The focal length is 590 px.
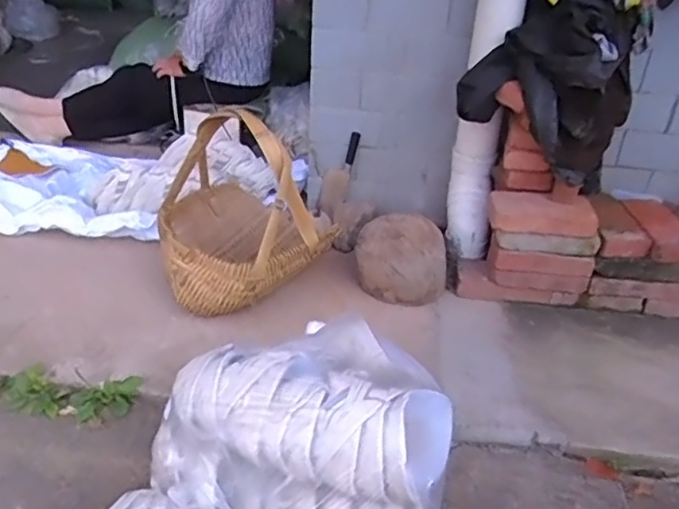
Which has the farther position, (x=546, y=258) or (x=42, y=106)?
(x=42, y=106)

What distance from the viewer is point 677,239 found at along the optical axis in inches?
56.10

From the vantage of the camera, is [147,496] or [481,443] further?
[481,443]

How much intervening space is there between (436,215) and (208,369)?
1094 mm

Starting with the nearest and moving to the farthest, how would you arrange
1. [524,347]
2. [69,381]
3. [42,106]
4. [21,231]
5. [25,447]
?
[25,447] → [69,381] → [524,347] → [21,231] → [42,106]

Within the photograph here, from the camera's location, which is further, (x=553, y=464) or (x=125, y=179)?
(x=125, y=179)

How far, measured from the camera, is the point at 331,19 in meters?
1.56

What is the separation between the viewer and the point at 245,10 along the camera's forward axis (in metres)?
1.87

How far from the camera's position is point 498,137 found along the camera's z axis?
1.55 meters

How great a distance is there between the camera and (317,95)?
169.2 centimetres

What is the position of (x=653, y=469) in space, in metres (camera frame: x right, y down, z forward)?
(0.607, 0.415, 1.131)

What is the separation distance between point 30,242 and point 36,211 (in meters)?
0.10

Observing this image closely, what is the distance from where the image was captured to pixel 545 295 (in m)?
1.51

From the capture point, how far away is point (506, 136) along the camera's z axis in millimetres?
1559

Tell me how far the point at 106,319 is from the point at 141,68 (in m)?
1.00

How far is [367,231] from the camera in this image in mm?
1520

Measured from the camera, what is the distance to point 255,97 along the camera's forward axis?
6.731ft

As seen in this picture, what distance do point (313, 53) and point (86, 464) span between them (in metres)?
1.16

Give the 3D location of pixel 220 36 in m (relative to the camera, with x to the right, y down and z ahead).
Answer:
(-0.373, -0.686, 1.842)

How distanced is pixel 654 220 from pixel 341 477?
1.11 metres

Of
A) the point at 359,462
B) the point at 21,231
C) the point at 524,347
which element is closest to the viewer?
the point at 359,462

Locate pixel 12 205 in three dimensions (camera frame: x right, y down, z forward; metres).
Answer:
(-0.960, -0.143, 1.720)

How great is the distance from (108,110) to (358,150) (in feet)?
3.44
